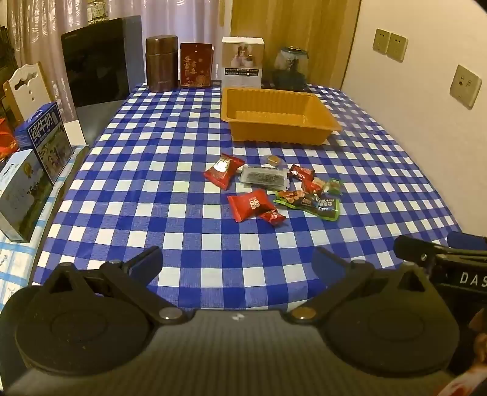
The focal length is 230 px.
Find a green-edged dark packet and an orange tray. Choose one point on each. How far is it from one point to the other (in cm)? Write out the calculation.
Green-edged dark packet: at (327, 208), depth ≈ 35.6 cm
Orange tray: at (295, 116), depth ≈ 63.0 cm
Difference across the image ≈ 25.2 cm
Depth difference = 63.0 - 35.6 = 27.4 cm
Distance = sqrt(difference across the image^2 + depth difference^2) = sqrt(25.2^2 + 27.4^2) = 37.2 cm
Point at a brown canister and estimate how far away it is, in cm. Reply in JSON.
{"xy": [161, 48], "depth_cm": 60.5}
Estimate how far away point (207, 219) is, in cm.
34.9
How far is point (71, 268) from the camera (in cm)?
7.2
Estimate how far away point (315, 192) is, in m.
0.378
